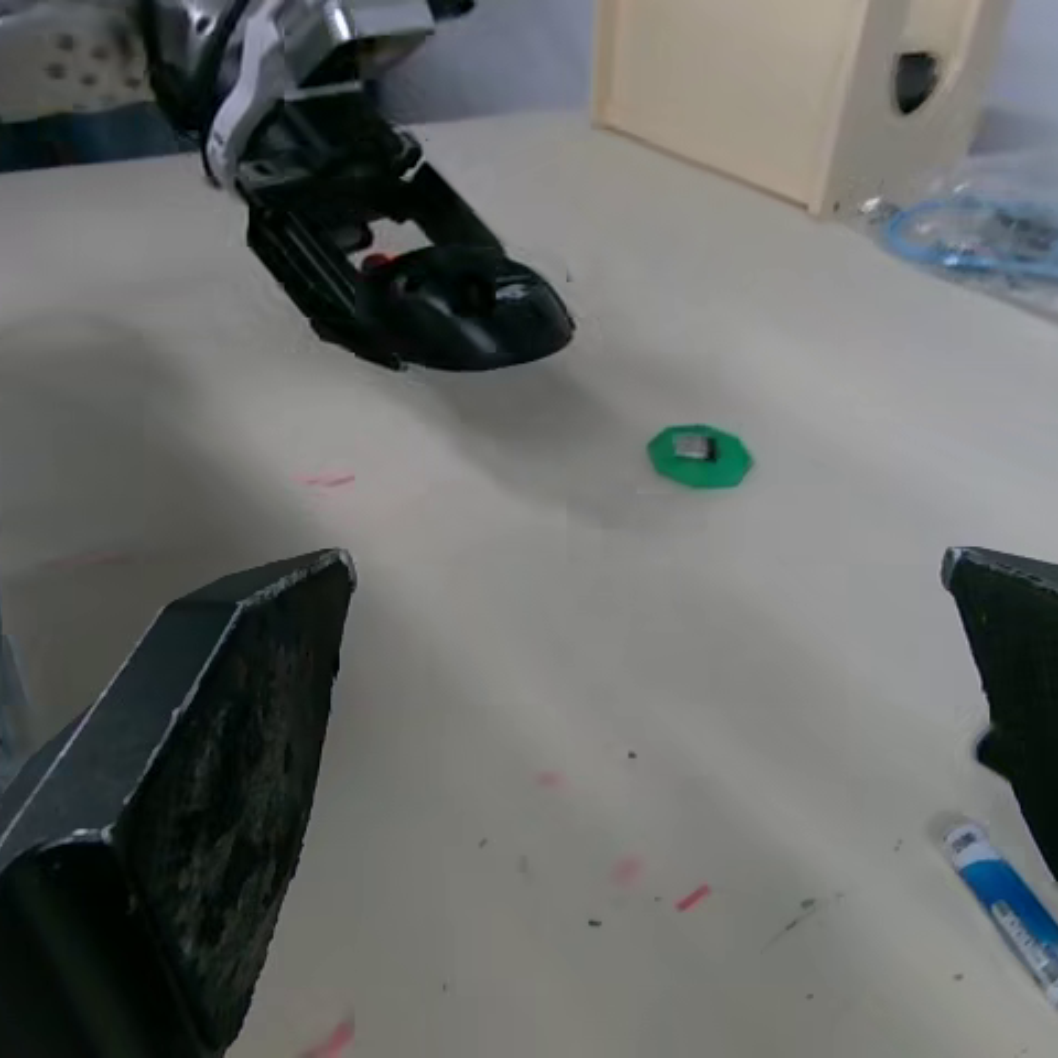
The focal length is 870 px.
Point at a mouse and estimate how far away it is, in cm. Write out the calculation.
Position in the image: (457, 307)
Opposite edges: (371, 309), (567, 309)
Span in the image = 567 − 371 = 196 px
Actual span ≈ 7.0 cm
Depth = focal length × actual span ÷ span in the image = 870 × 7.0 ÷ 196 = 31.1 cm
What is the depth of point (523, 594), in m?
0.317
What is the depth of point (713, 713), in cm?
27.9
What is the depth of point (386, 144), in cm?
32.2
